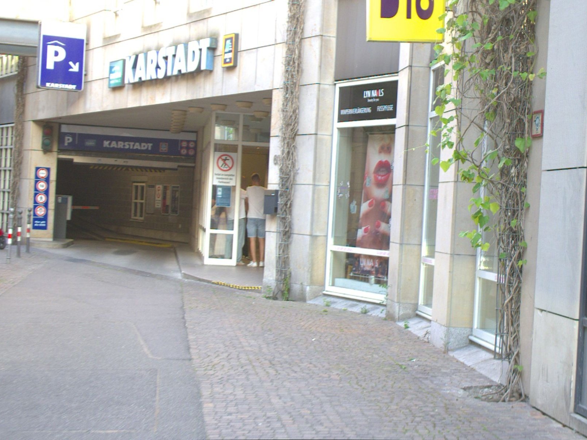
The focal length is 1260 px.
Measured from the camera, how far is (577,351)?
8.42m

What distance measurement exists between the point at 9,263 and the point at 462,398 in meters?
16.4

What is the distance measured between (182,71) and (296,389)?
14123 mm

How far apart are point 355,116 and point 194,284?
4.33m

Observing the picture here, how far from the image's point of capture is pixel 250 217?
25827 millimetres

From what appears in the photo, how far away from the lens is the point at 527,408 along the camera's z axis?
30.4 ft

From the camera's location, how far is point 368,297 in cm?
1771

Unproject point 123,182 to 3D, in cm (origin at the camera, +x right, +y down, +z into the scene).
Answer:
(-562, -124, 4164)

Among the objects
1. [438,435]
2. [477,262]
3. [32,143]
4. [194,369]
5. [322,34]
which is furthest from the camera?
[32,143]

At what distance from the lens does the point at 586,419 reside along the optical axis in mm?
8247

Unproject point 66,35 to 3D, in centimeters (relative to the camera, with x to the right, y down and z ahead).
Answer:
(-506, -407, 2794)

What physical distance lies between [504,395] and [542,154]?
77.9 inches

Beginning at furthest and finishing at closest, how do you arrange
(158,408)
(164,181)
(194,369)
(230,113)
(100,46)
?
(164,181)
(100,46)
(230,113)
(194,369)
(158,408)

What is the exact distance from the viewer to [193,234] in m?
36.1

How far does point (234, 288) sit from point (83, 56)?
9820 millimetres

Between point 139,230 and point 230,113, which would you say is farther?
point 139,230

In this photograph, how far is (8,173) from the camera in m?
36.4

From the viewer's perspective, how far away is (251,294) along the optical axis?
1918 centimetres

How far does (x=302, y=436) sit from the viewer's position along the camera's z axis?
8014mm

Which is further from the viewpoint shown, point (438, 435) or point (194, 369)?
point (194, 369)

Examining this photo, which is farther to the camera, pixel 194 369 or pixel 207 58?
pixel 207 58

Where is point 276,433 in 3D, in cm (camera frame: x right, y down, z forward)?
(-11, 135, 804)

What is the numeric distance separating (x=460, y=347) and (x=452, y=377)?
2.00 meters
